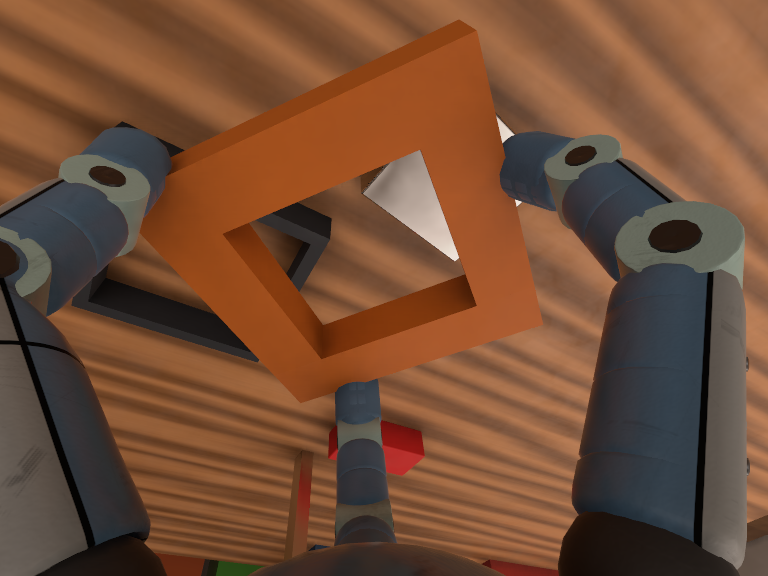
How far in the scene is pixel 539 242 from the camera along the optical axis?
1.334 ft

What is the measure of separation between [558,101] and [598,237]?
0.29 metres

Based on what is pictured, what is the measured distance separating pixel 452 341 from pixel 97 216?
11.4 centimetres

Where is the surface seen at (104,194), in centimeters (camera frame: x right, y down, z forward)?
(-5.6, -1.9, 8.4)

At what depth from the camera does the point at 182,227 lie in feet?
0.38

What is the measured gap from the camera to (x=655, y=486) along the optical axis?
4.8 cm

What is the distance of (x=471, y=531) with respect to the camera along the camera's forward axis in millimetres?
852

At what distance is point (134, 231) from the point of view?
0.09 meters

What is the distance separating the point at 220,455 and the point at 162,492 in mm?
155

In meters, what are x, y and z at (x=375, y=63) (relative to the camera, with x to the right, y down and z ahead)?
(-0.002, -0.057, 0.106)

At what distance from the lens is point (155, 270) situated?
400 millimetres

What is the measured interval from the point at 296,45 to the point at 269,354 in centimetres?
23.8

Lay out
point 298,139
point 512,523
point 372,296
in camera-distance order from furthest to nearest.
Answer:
point 512,523
point 372,296
point 298,139

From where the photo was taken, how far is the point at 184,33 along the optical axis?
0.921 feet

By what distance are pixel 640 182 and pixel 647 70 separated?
31.1 cm

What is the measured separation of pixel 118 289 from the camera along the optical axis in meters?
0.40

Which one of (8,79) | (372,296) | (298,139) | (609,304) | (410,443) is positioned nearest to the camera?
(609,304)

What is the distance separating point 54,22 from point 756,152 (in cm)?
54.8

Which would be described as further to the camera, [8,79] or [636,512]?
[8,79]

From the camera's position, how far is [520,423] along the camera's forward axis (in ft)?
2.00

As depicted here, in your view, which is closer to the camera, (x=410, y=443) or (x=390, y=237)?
(x=390, y=237)

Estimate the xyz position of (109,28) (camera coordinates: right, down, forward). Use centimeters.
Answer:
(-18.2, -17.2, 27.6)

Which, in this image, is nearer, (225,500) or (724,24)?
(724,24)
